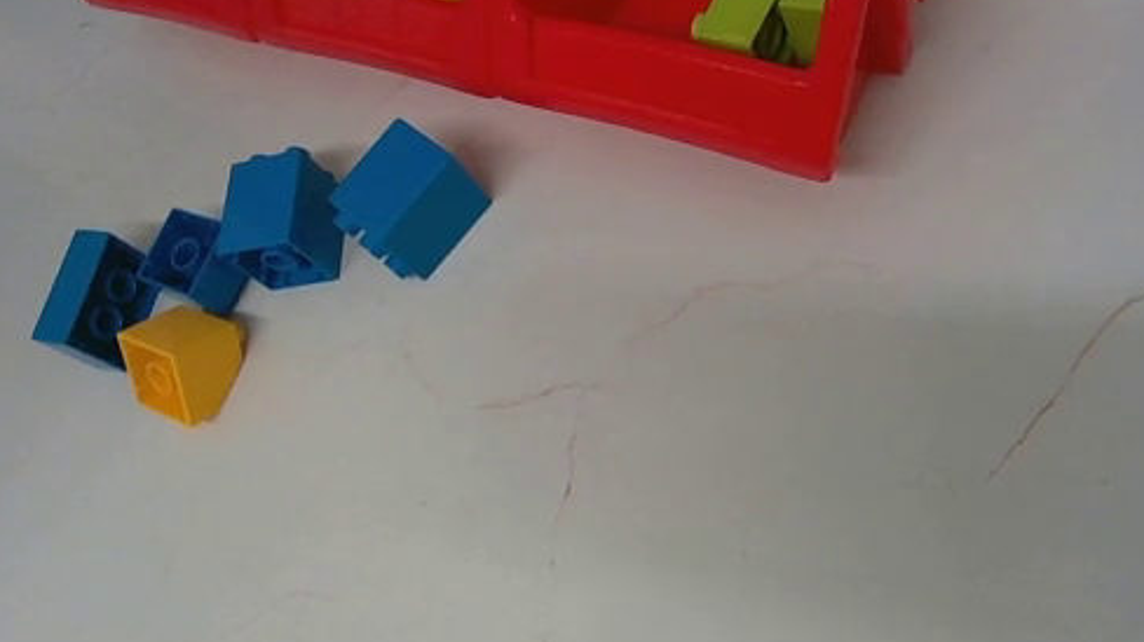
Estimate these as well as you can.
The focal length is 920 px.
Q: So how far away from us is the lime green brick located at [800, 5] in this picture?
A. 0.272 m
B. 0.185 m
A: A. 0.272 m
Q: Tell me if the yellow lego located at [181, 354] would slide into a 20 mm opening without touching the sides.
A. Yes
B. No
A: B. No
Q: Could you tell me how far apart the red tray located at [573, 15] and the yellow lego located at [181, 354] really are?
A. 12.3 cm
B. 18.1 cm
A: B. 18.1 cm
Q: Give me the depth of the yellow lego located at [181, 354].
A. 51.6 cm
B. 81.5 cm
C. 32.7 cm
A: C. 32.7 cm
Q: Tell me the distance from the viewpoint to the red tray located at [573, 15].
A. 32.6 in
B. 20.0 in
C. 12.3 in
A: C. 12.3 in
